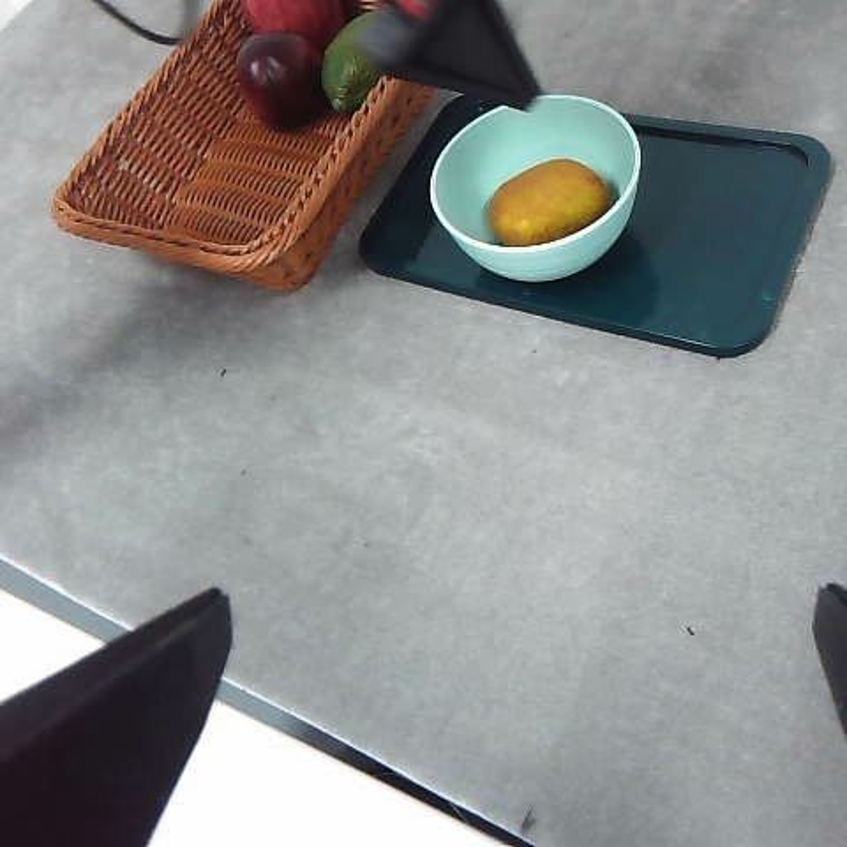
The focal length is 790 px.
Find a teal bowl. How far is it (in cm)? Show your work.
Position in the image: (505, 140)
Opposite edges: (469, 255), (612, 112)
Span in pixels = √((612 − 469)² + (255 − 112)²) = 202 px
Real span ≈ 11.6 cm
Depth = focal length × real span ÷ span in pixels = 790 × 11.6 ÷ 202 = 45.4 cm
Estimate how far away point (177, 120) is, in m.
0.569
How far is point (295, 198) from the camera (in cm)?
46.3
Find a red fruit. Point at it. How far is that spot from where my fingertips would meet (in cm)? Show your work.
Where the fingertips would meet: at (528, 612), depth ≈ 12.3 cm
Red fruit: at (279, 62), depth ≈ 53.6 cm
Forward = object depth − fingertip depth = 53.6 − 12.3 = 41.3 cm
Right of the fingertips ≈ -16.4 cm
Down from the fingertips ≈ -27.0 cm
Total distance = √(forward² + right² + down²) = √(41.3² + (-16.4)² + (-27.0)²) = 52.0 cm
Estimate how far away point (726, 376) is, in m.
0.423
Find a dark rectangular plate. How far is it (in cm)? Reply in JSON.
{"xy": [694, 277], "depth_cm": 45.4}
